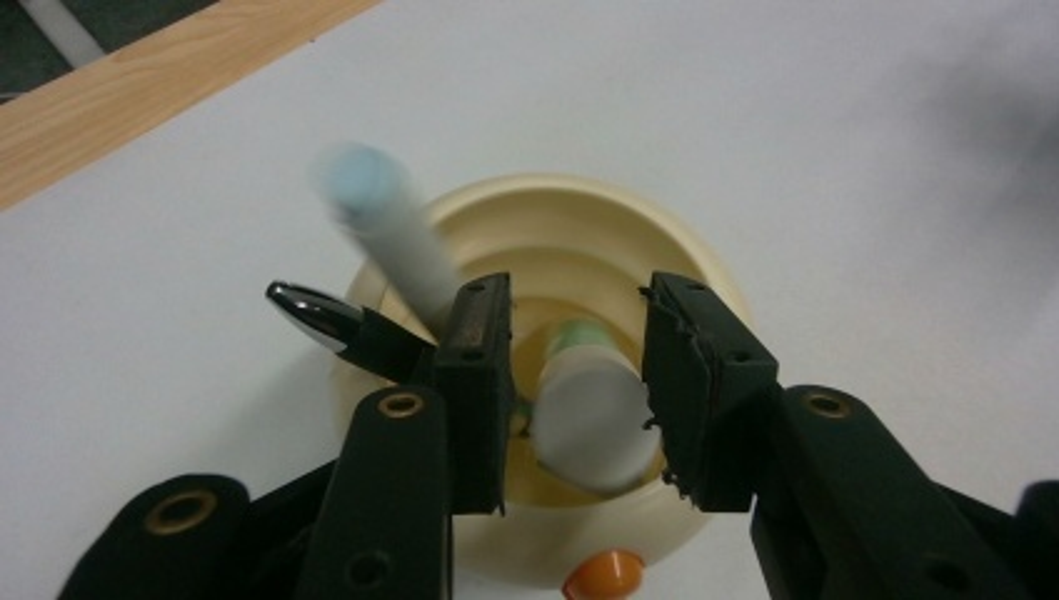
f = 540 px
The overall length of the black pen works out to 0.029 m.
